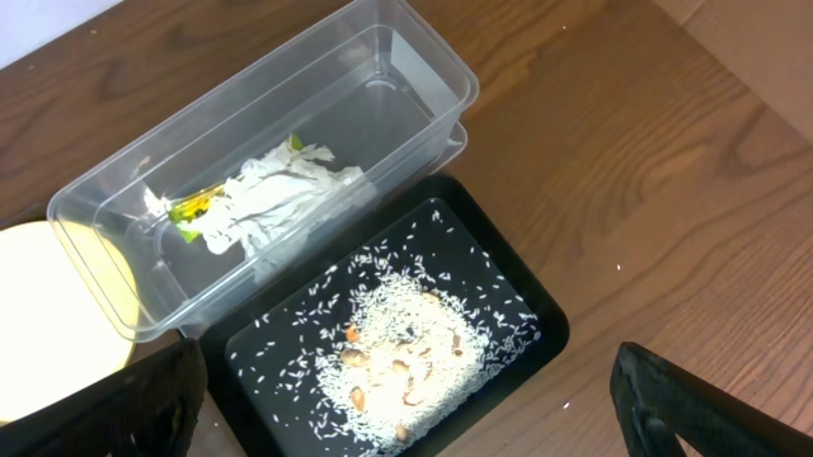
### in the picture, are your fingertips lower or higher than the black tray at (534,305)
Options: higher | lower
lower

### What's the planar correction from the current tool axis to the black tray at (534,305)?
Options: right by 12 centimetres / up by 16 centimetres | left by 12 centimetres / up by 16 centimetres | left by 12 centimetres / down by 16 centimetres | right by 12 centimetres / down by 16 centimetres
right by 12 centimetres / down by 16 centimetres

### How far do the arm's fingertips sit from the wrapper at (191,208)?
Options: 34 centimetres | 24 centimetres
34 centimetres

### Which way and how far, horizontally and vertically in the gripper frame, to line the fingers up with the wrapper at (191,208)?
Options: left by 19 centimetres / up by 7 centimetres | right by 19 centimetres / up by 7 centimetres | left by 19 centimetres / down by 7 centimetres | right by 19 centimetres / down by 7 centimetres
left by 19 centimetres / down by 7 centimetres

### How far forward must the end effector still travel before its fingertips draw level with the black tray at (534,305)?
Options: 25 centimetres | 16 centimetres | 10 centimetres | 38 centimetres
25 centimetres

